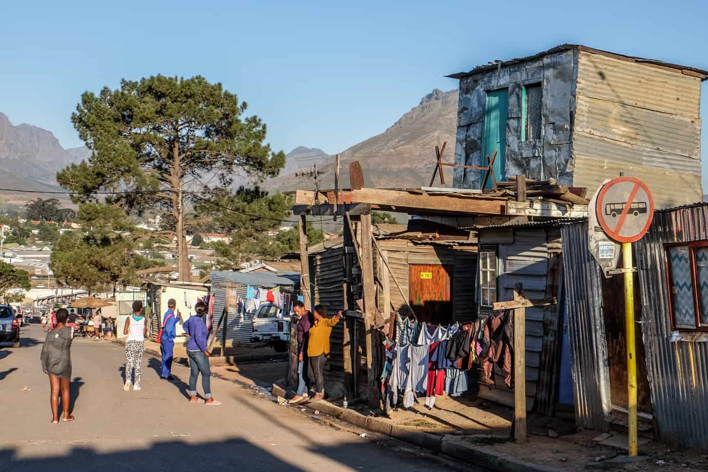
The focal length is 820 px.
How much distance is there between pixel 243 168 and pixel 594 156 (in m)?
30.7

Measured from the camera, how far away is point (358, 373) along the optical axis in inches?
615

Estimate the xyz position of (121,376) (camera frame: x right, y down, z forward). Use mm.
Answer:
(-5953, 3611, 21082)

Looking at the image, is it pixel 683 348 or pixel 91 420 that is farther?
pixel 91 420

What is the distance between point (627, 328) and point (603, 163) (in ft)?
37.3

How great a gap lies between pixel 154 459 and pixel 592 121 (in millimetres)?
13814

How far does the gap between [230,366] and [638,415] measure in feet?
57.9

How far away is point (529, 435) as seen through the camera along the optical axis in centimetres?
1146

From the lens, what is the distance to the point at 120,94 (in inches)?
1797

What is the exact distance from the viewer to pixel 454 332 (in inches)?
519

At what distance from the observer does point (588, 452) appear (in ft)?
33.2

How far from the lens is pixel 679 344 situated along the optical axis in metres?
9.75

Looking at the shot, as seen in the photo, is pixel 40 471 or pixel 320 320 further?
pixel 320 320

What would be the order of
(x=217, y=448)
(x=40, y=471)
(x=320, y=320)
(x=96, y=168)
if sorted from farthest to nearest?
(x=96, y=168) > (x=320, y=320) > (x=217, y=448) > (x=40, y=471)

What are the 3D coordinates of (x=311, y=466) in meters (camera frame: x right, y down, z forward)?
(-0.50, 2.73, 9.78)

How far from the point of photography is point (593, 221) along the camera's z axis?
31.9 feet

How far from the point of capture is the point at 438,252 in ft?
62.4

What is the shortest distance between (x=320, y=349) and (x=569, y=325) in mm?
5477

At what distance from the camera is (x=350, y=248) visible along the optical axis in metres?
16.1

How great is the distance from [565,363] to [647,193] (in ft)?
13.9

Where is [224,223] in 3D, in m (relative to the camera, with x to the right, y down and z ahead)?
(-7.58, -0.75, 48.14)

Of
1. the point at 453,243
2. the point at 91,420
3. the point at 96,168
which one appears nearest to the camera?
the point at 91,420
